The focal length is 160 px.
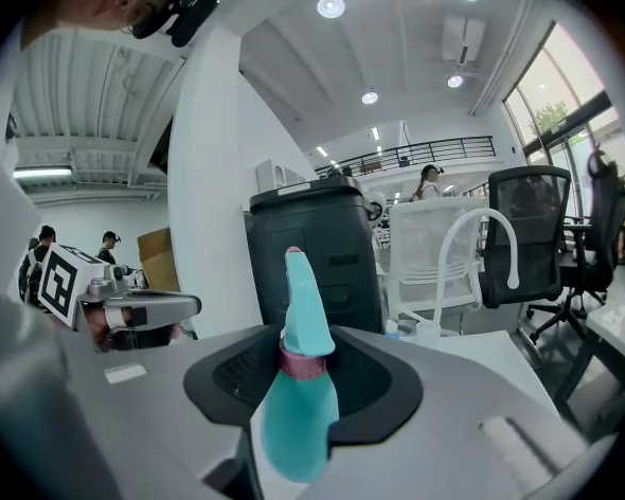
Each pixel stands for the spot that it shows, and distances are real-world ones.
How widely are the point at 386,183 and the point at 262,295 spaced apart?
5604mm

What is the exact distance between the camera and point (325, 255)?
637 millimetres

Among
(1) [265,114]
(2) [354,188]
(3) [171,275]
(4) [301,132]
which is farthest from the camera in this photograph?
(4) [301,132]

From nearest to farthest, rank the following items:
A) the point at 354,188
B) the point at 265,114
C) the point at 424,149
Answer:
the point at 354,188
the point at 265,114
the point at 424,149

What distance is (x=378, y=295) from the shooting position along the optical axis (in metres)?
0.683

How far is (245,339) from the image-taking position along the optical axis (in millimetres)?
78

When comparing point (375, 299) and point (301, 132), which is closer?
point (375, 299)

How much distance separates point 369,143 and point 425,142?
1989 millimetres

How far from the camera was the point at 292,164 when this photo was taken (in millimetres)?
2631

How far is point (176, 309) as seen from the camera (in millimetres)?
136

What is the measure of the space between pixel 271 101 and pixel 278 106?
0.273 meters

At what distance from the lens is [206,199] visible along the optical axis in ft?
1.635

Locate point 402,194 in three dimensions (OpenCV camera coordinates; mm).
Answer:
(3038, -1873, 4871)

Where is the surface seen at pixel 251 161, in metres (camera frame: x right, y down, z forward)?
(-0.784, -1.148, 1.833)

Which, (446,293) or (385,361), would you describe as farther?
(446,293)

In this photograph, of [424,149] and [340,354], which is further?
[424,149]

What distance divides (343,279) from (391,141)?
21.436ft

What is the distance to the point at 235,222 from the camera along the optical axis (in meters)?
0.613

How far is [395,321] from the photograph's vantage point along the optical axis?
652mm

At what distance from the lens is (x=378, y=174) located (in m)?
4.973

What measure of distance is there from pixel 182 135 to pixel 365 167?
239.26 inches

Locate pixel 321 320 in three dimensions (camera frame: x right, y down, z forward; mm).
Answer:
(5, 40, 86)

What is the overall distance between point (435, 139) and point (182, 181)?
6.737m
